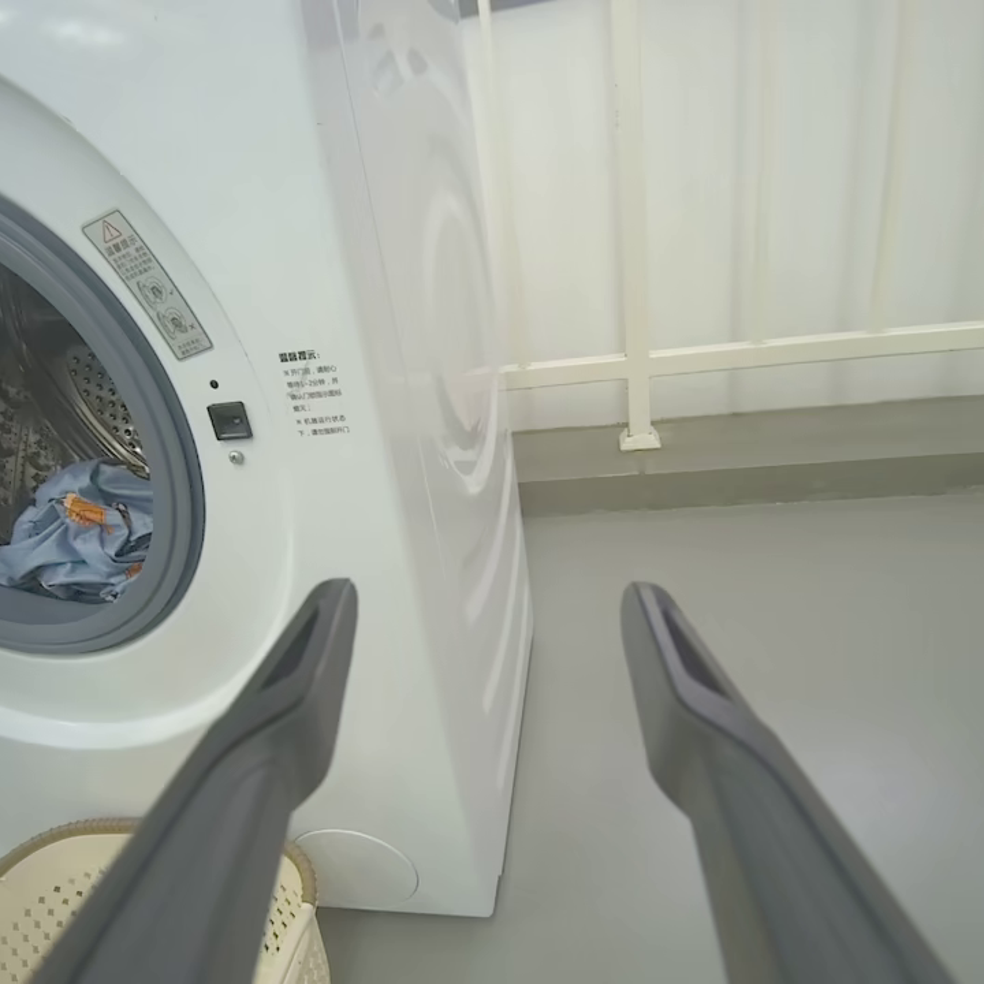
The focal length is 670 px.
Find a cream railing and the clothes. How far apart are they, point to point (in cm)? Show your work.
Cream railing: pixel (826, 340), depth: about 115.9 cm
Clothes: pixel (73, 545), depth: about 52.9 cm
Offset across the image: about 100.9 cm
Depth offset = 115.9 - 52.9 = 63.0 cm
Total distance = sqrt(offset across the image^2 + depth offset^2) = sqrt(100.9^2 + 63.0^2) = 119.0 cm
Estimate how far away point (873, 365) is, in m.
1.25
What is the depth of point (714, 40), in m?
1.02
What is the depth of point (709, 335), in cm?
123.0
